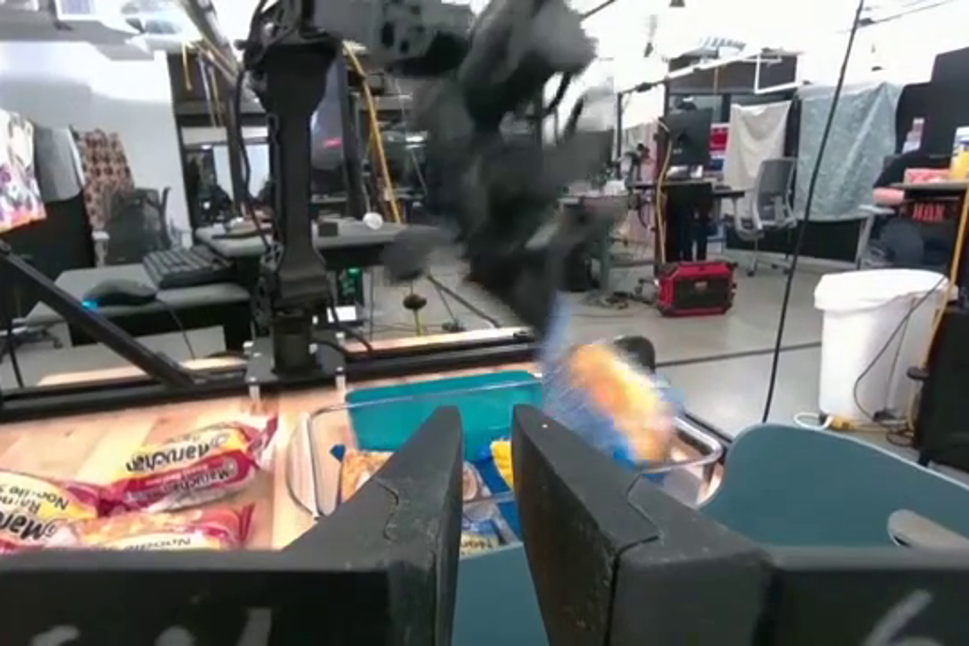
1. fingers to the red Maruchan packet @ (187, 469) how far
0.437 meters
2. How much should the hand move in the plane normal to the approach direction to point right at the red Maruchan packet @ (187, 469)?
0.217 meters to the left and 0.221 meters down
